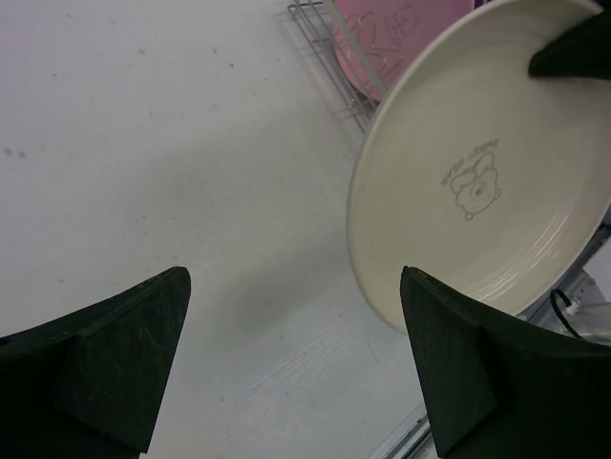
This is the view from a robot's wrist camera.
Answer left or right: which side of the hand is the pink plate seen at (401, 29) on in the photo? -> Right
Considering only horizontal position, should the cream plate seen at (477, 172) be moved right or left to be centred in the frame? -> Left
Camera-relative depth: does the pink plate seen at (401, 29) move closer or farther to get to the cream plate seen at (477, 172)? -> Closer
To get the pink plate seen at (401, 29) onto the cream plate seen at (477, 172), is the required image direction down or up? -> Down
